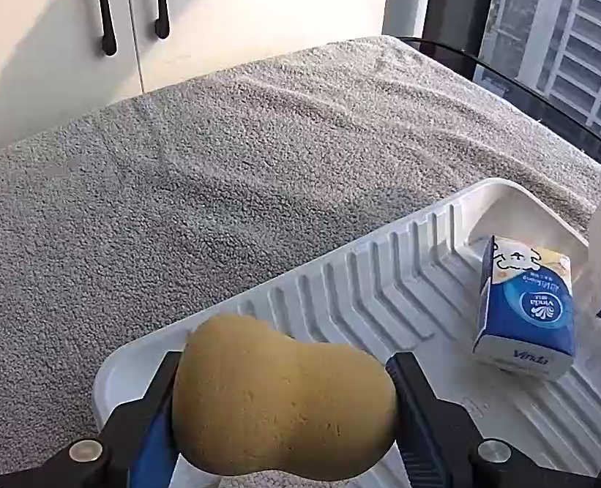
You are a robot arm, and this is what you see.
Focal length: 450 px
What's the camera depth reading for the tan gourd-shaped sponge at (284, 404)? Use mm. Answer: 88 mm.
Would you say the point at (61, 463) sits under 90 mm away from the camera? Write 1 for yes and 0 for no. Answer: 1
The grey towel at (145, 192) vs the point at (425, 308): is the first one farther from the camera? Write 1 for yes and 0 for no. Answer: 1
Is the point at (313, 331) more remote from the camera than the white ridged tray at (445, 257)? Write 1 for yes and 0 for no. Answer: 0
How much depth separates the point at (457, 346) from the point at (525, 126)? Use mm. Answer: 163 mm.
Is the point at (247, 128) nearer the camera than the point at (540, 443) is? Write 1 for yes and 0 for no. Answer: 0
